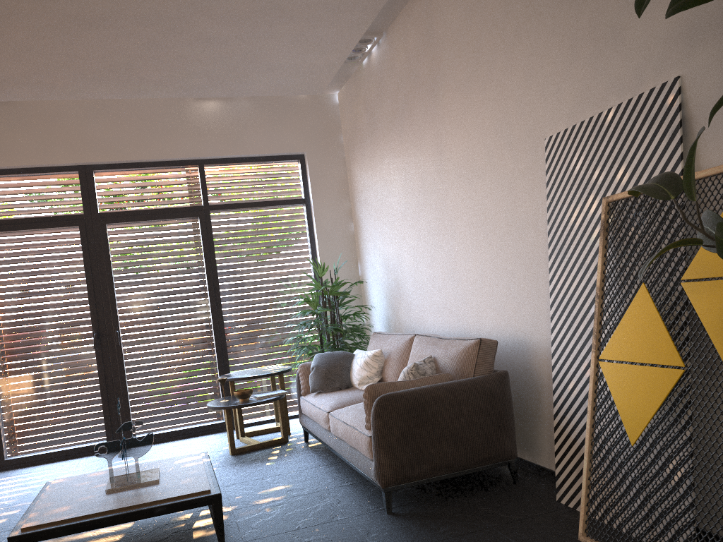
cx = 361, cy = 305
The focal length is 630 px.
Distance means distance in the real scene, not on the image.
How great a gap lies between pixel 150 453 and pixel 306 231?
2.86m

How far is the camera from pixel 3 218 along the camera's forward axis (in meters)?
6.15

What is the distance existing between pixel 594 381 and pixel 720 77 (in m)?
1.38

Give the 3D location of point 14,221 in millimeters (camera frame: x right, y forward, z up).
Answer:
(-3399, 6123, 818)

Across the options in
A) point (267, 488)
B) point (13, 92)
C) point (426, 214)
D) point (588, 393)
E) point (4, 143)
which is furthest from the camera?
point (4, 143)

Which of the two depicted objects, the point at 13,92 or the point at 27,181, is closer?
the point at 13,92

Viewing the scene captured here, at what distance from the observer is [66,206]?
6324 mm

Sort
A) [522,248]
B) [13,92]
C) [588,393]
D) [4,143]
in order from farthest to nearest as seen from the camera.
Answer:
1. [4,143]
2. [13,92]
3. [522,248]
4. [588,393]

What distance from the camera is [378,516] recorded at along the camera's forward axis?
358 centimetres

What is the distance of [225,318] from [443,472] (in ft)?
12.3

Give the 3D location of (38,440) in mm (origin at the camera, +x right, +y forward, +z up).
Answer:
(-3207, 6207, -1337)

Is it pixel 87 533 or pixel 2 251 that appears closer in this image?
pixel 87 533

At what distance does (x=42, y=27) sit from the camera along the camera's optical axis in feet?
14.5

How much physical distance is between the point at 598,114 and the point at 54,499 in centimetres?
364

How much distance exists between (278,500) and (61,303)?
11.7 feet

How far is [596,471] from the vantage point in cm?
315

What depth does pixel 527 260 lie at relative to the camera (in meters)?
3.83

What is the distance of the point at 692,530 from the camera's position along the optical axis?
2.36 m

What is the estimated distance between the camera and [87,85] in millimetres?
5566

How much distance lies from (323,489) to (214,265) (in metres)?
3.26

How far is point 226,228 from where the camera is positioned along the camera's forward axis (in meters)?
6.80

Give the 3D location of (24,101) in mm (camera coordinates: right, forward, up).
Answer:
(-3272, 6068, 1975)

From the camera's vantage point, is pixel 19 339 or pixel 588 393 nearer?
pixel 588 393
